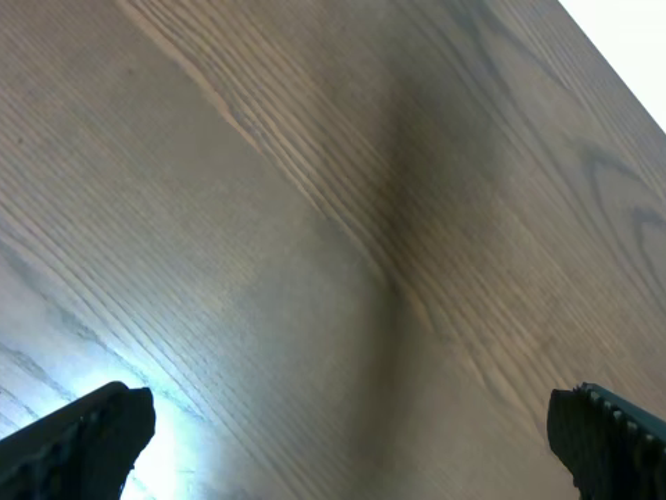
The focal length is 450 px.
How far away from the viewer does the surface at 186,327 sit?
About 36.4 cm.
please estimate depth for the surface at 171,346
Looks like 36.1 cm.
Can you tell me whether the surface at 612,403 or the surface at 32,109 is closer to the camera?
The surface at 612,403 is nearer.
What's the z-distance of the surface at 50,25 from the camera?
The camera is 36.2 cm from the surface at 50,25.
